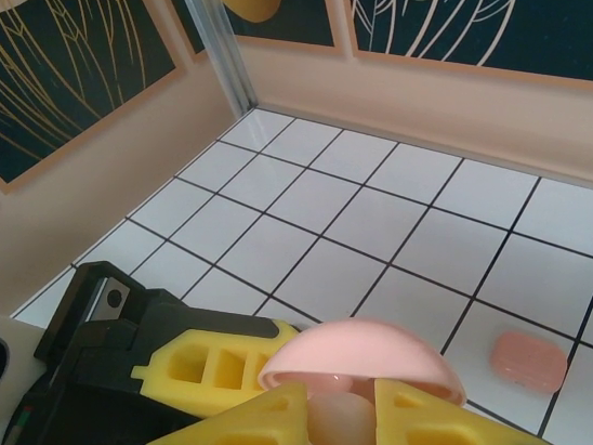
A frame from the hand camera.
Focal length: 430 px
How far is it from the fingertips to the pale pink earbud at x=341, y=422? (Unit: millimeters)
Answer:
7 millimeters
